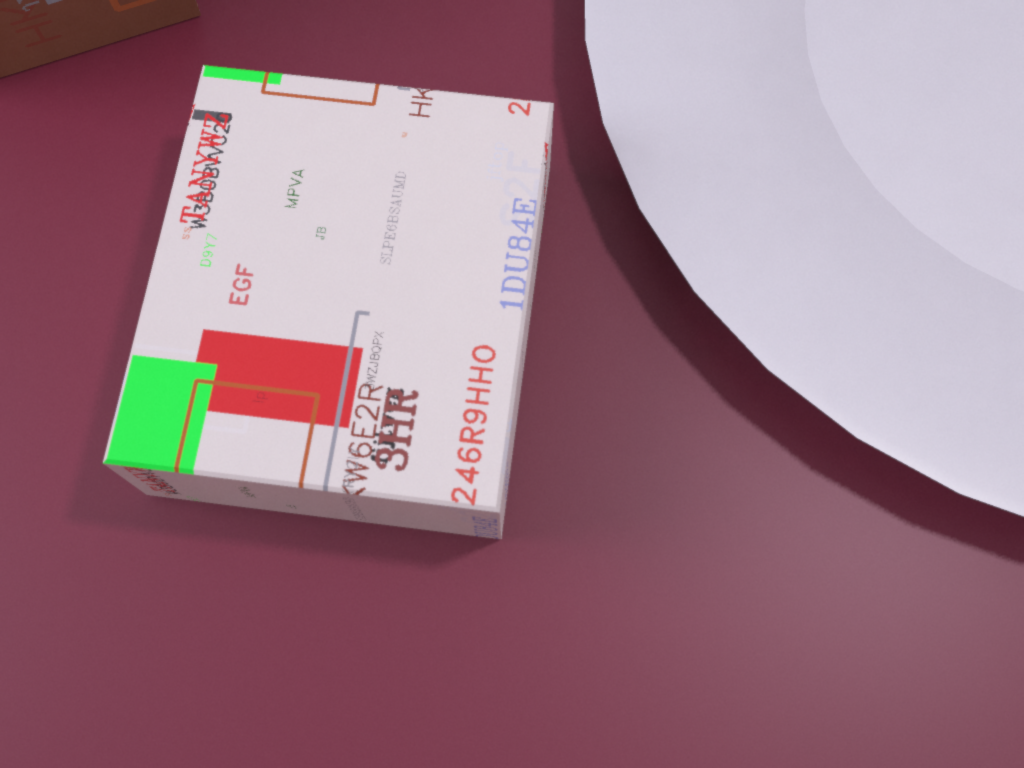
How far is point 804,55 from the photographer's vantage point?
0.266 metres

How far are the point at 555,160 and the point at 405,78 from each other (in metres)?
0.043

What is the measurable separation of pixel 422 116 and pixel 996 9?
0.146m

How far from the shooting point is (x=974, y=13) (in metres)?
0.270

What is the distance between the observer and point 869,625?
22.7 cm

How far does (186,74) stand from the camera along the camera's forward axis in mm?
270

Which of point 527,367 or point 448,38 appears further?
point 448,38

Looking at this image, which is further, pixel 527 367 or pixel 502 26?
pixel 502 26

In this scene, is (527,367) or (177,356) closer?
(177,356)

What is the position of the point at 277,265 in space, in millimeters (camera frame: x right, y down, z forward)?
(-47, -24, 222)

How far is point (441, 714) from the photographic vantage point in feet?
0.727

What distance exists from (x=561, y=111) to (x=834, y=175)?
2.58 inches

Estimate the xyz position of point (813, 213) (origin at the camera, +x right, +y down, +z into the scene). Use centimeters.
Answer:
(6.7, -3.8, 24.6)

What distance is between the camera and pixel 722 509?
0.235 m

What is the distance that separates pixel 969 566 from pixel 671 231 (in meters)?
0.094

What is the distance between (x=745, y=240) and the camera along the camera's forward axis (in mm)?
240

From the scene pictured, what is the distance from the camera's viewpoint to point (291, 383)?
0.214 metres

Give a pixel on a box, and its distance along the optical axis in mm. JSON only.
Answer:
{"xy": [339, 303], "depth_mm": 220}
